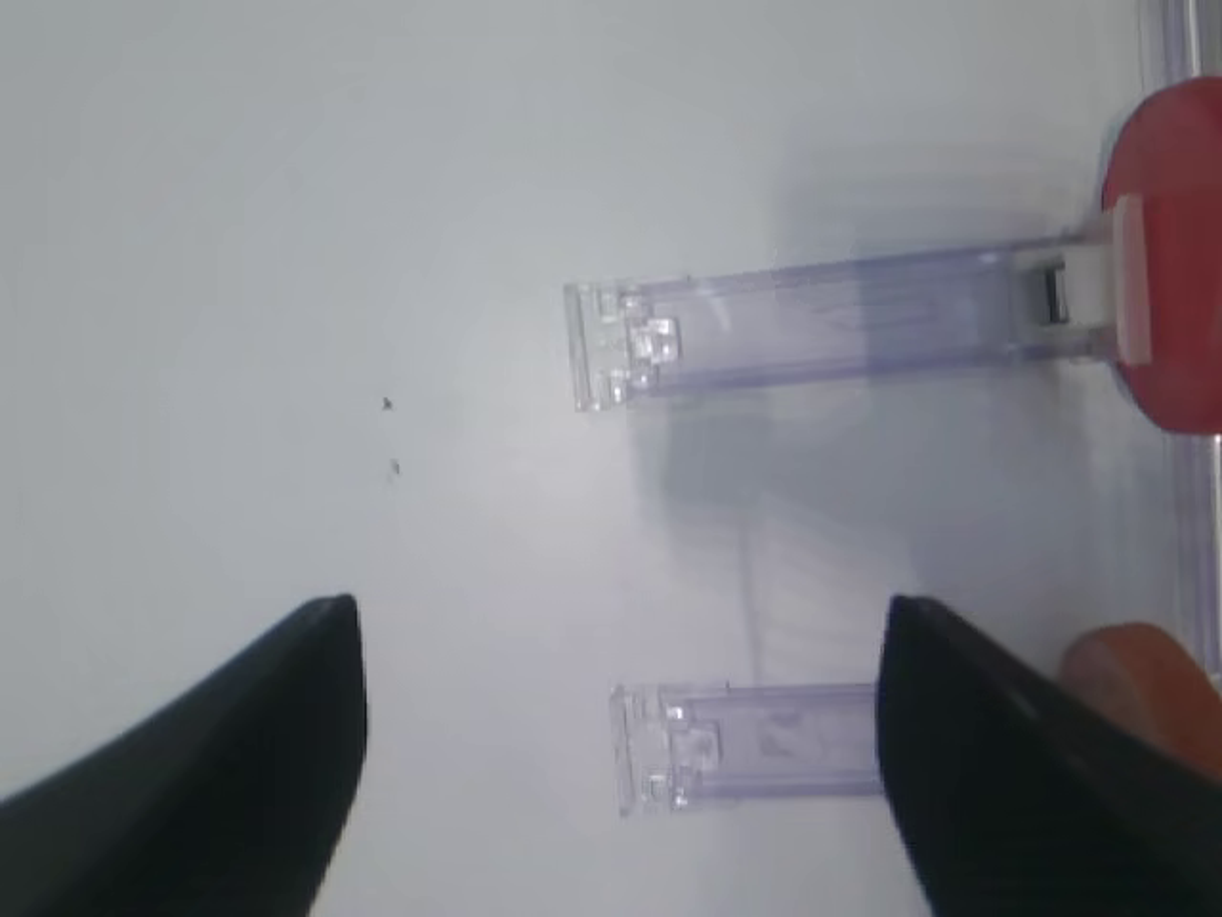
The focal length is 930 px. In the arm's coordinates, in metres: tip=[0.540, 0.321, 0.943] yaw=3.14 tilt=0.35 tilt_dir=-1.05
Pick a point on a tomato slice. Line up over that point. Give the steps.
Tomato slice: at (1175, 249)
Going straight down, the gripper lands at: (708, 467)
Error right in the image ≈ 0.107 m
Error up in the image ≈ 0.057 m
Image right, in the arm's axes = (cos(yaw), sin(yaw)) = (cos(3.14), sin(3.14)) = (-1.000, 0.002)
Image up, in the arm's axes = (-sin(yaw), cos(yaw)) = (-0.002, -1.000)
Move = error right × image right + error up × image up = 0.107 × (-1.000, 0.002) + 0.057 × (-0.002, -1.000) = (-0.107, -0.057) m
Goal = tip + move = (0.540, 0.321) + (-0.107, -0.057) = (0.433, 0.264) m
Distance to move = √((-0.107)² + (-0.057)²) = 0.121 m
Lined up before the move (within 0.02 m)? 0.121 ≥ 0.02, so no
